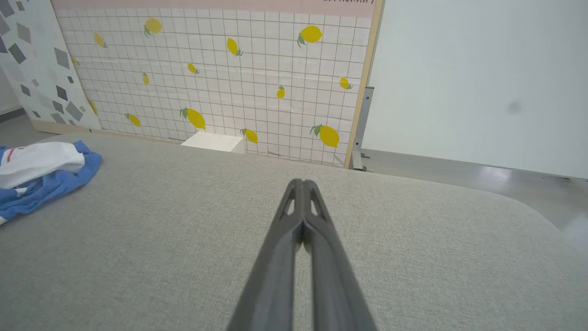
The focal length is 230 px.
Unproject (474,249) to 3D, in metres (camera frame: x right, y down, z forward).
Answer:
(0.233, 0.111, 0.288)

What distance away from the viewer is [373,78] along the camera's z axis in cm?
96.2

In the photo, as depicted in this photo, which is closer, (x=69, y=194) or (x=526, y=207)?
(x=69, y=194)

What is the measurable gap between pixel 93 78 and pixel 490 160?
6.214 ft

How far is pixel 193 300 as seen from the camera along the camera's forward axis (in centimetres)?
21.5

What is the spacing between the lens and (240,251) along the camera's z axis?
26.3 centimetres

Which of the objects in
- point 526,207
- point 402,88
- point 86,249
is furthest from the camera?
point 402,88

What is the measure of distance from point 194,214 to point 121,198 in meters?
0.119

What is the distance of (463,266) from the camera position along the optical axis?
263mm

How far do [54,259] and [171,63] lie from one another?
0.867 metres

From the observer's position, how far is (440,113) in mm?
988

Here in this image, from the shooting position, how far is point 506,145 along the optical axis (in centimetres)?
100.0

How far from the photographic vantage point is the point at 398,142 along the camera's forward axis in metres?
1.092

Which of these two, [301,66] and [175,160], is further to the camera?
[301,66]

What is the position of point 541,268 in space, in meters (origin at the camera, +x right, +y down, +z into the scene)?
(0.313, 0.133, 0.270)

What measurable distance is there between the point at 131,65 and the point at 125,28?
141 mm

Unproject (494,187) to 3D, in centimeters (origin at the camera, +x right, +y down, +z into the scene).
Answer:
(90.9, 11.0, 101.1)

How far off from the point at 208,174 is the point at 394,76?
0.884m

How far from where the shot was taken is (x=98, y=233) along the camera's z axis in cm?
27.1

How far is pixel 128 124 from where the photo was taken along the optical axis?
1116mm

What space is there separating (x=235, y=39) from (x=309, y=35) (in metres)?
0.267

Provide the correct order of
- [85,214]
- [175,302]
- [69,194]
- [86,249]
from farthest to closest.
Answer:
1. [69,194]
2. [85,214]
3. [86,249]
4. [175,302]

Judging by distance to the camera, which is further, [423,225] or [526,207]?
[526,207]
